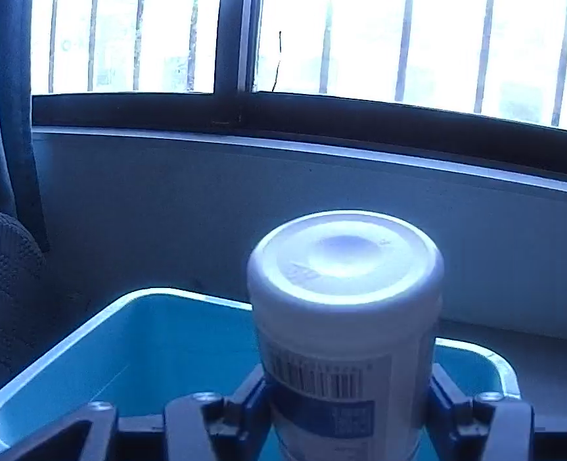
the surface at <146, 198> further than 1400 mm from cam
Reply YES or NO.
NO
the barcode label located at <323, 377> further than 130 mm from cam
Reply YES or NO.
NO
the surface at <248, 115> further than 1400 mm from cam
Reply YES or NO.
NO
the surface at <2, 332> further than 2000 mm from cam
Reply YES or NO.
NO
